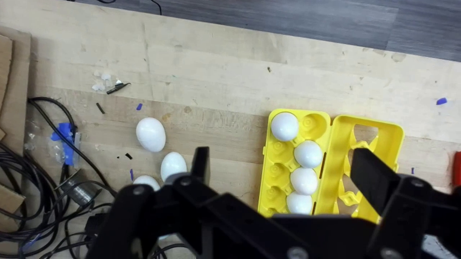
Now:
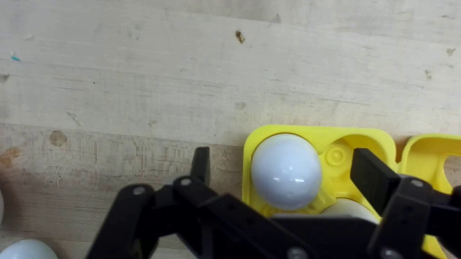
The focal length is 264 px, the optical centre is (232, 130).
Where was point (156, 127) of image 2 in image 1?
[230, 106]
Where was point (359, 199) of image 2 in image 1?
[315, 139]
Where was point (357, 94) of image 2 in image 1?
[318, 95]
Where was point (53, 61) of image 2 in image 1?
[189, 77]
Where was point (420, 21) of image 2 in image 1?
[348, 65]
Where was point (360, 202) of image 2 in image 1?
[315, 141]
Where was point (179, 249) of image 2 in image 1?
[235, 160]
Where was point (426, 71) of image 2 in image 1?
[350, 86]
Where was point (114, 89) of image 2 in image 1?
[213, 89]
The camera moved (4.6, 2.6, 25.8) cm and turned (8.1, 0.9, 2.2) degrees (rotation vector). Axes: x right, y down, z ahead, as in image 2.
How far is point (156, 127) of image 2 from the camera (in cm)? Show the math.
Same point in image 1: (230, 106)
Lens distortion: small
Without the rotation = (230, 106) rotated by (-8.1, -0.9, -2.2) degrees = (226, 144)
Parallax in x = 226 − 156 = 70 px
Pixels from centre = 226 − 232 = -6 px
Depth = (focal length × move right − pixels from centre × move ahead) ÷ parallax = (264 × 4.6 − (-6) × 25.8) ÷ 70 = (1214.4 − (-154.8)) ÷ 70 = 1369.2 ÷ 70 = 19.6 cm
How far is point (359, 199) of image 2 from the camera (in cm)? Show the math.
Same point in image 1: (315, 139)
Lens distortion: small
Without the rotation = (315, 139) rotated by (-8.1, -0.9, -2.2) degrees = (313, 173)
Parallax in x = 313 − 359 = -46 px
Pixels from centre = 313 − 232 = 81 px
Depth = (focal length × move right − pixels from centre × move ahead) ÷ parallax = (264 × 4.6 − 81 × 25.8) ÷ (-46) = (1214.4 − 2089.8) ÷ (-46) = -875.4 ÷ (-46) = 19.0 cm
